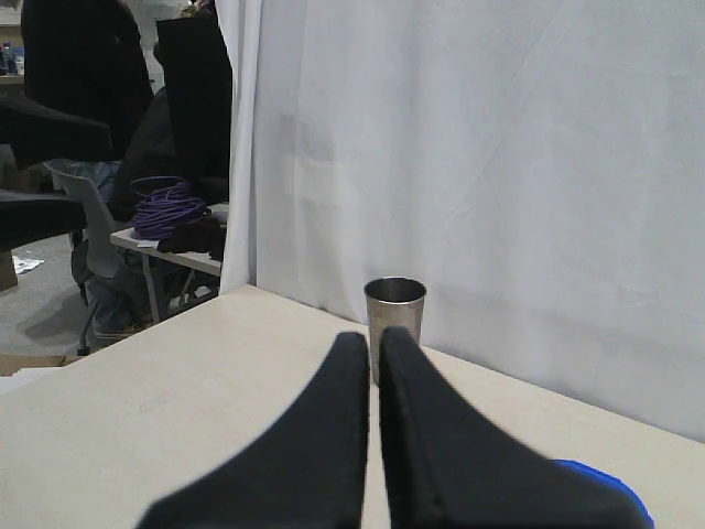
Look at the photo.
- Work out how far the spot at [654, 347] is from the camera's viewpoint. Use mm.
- Approximately 683 millimeters.
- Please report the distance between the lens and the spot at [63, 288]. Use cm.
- Approximately 276.4 centimeters.
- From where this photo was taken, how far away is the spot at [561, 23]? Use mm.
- Approximately 656 millimeters.
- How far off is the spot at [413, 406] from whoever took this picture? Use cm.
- Approximately 8.3 centimeters.
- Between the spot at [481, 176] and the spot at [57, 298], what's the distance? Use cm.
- Approximately 251.3 centimeters.
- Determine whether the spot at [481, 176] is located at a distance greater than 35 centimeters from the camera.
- Yes.
